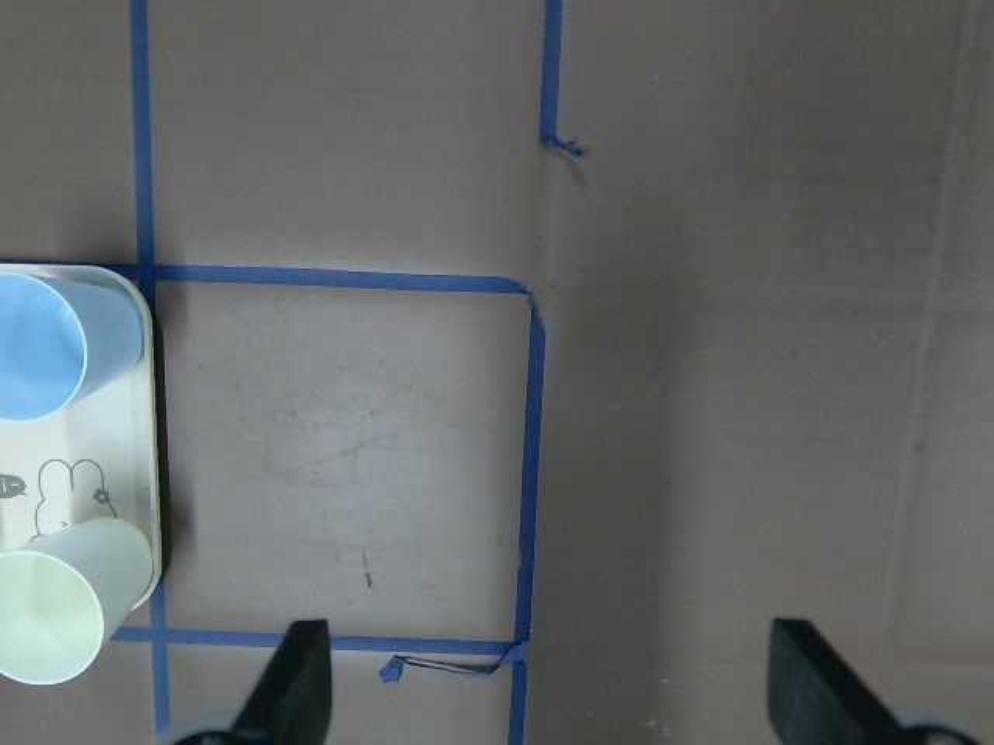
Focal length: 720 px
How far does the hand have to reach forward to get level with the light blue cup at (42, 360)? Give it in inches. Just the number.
11.2
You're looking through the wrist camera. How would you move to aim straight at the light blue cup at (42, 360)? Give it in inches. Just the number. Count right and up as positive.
[-11.5, 1.4]
